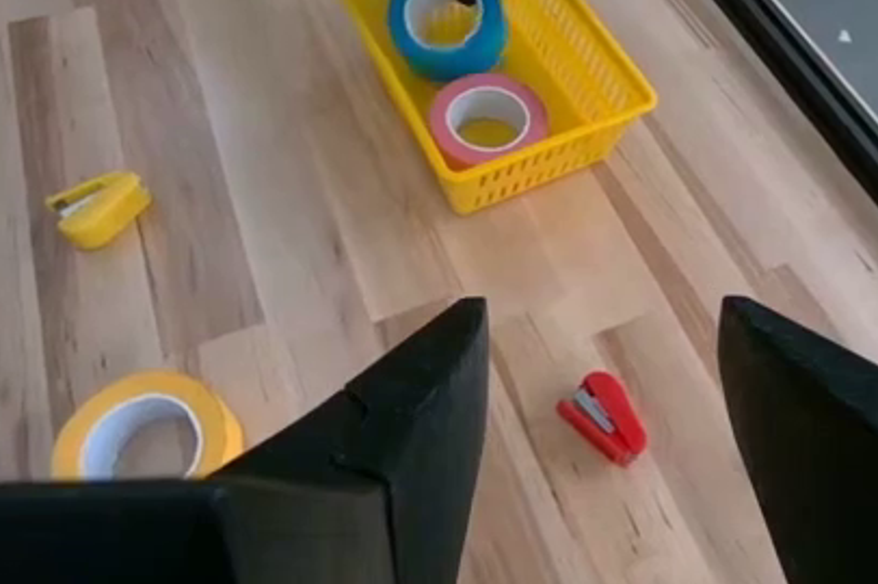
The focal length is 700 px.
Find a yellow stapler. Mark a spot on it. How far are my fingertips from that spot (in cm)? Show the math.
Where the fingertips would meet: pixel (612, 324), depth ≈ 10.9 cm
Yellow stapler: pixel (94, 206), depth ≈ 31.6 cm
Forward = object depth - fingertip depth = 31.6 - 10.9 = 20.7 cm
Right of the fingertips ≈ -21.5 cm
Down from the fingertips ≈ -1.8 cm
Total distance = sqrt(forward^2 + right^2 + down^2) = sqrt(20.7^2 + (-21.5)^2 + (-1.8)^2) = 29.9 cm
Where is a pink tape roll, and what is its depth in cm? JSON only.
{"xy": [483, 96], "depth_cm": 36.8}
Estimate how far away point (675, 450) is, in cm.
30.3
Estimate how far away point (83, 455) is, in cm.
25.5
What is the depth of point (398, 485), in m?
0.06
